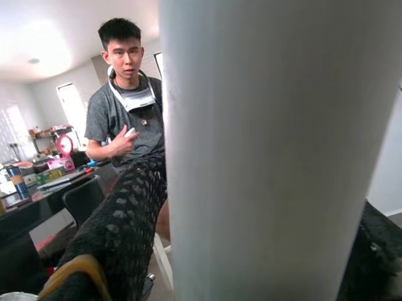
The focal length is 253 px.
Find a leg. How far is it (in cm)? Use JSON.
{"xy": [276, 150], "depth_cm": 4.8}
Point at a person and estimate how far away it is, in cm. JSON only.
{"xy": [125, 106], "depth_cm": 118.8}
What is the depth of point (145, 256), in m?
0.062
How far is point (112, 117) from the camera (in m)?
1.177
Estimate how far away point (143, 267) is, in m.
0.061
